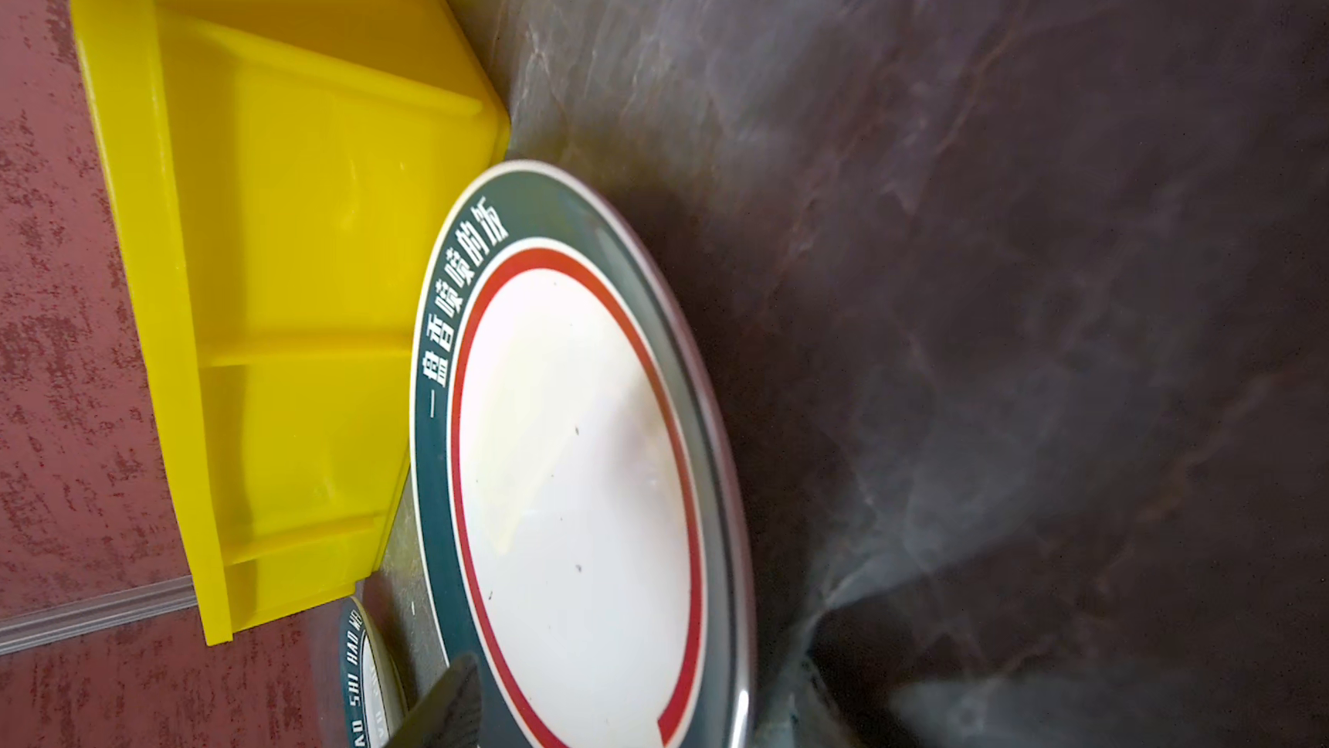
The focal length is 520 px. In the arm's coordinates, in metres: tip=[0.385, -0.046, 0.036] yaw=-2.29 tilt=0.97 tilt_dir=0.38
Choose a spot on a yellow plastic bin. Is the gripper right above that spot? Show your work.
Yellow plastic bin: pixel (298, 113)
Spot straight below the gripper: (698, 660)
Error right in the image ~ -0.090 m
Error up in the image ~ 0.114 m
Image right, in the arm's axes = (cos(yaw), sin(yaw)) = (cos(-2.29), sin(-2.29)) = (-0.659, -0.752)
Image up, in the arm's axes = (-sin(yaw), cos(yaw)) = (0.752, -0.659)
Move = error right * image right + error up * image up = -0.090 * (-0.659, -0.752) + 0.114 * (0.752, -0.659) = (0.145, -0.007) m
New position = tip + move = (0.385, -0.046) + (0.145, -0.007) = (0.530, -0.053) m
Length of the move = sqrt(0.145**2 + (-0.007)**2) = 0.145 m
Lined up (within 0.02 m)? 0.145 >= 0.02, so no
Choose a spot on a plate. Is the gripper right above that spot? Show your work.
Plate: pixel (571, 474)
Spot straight below the gripper: (698, 660)
Error right in the image ~ -0.055 m
Error up in the image ~ 0.025 m
Image right, in the arm's axes = (cos(yaw), sin(yaw)) = (cos(-2.29), sin(-2.29)) = (-0.659, -0.752)
Image up, in the arm's axes = (-sin(yaw), cos(yaw)) = (0.752, -0.659)
Move = error right * image right + error up * image up = -0.055 * (-0.659, -0.752) + 0.025 * (0.752, -0.659) = (0.055, 0.025) m
New position = tip + move = (0.385, -0.046) + (0.055, 0.025) = (0.440, -0.021) m
Length of the move = sqrt(0.055**2 + 0.025**2) = 0.060 m
Lined up (within 0.02 m)? 0.060 >= 0.02, so no
